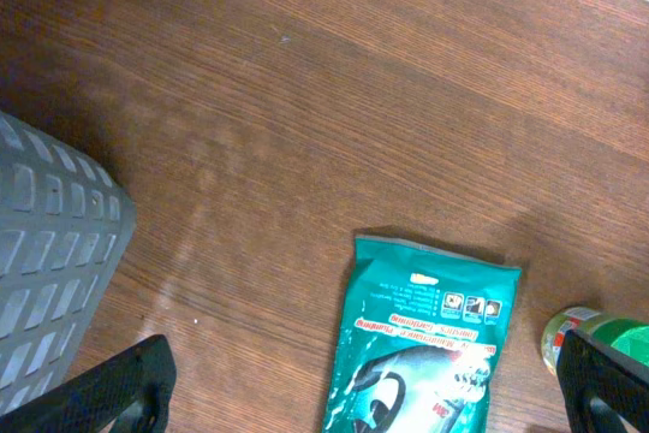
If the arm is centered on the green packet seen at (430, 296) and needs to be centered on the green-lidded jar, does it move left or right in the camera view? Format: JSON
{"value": "right"}
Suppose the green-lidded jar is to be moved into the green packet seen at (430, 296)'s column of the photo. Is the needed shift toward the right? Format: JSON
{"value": "no"}
